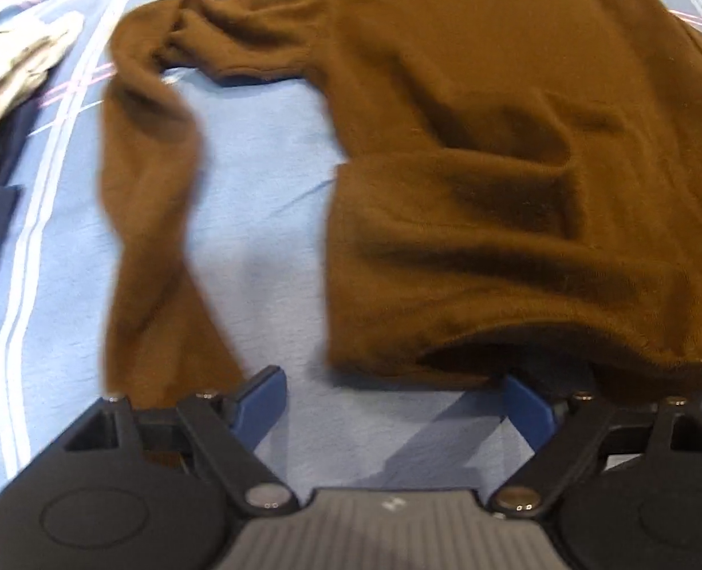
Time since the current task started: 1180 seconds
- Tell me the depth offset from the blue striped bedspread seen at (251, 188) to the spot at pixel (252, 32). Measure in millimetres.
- Subtracting the depth of the blue striped bedspread seen at (251, 188) from that of the spot at pixel (252, 32) gives 36 mm.
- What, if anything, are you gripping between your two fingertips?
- I'm not gripping anything; the space between my fingertips is empty.
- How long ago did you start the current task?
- I started the current task 1180 seconds ago.
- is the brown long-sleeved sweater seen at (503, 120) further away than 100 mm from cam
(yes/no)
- yes
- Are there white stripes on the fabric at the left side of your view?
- Yes, there are.
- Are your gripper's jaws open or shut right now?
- My gripper's jaws are open.
